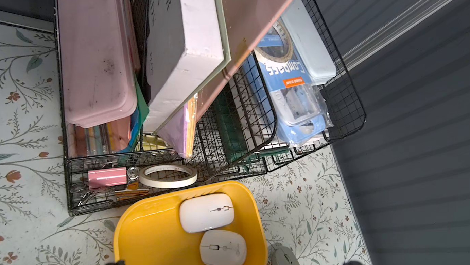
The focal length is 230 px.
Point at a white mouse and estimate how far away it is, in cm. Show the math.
Location: (224, 250)
Endpoints: (200, 247), (246, 250)
Size in pixels = √((246 − 200)² + (250 − 247)²) = 46 px
Physical size ≈ 8.0 cm
Depth = focal length × physical size ÷ size in pixels = 230 × 8.0 ÷ 46 = 40.0 cm
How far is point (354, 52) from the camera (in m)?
0.721
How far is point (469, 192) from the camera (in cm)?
53.0
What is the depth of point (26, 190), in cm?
30.9
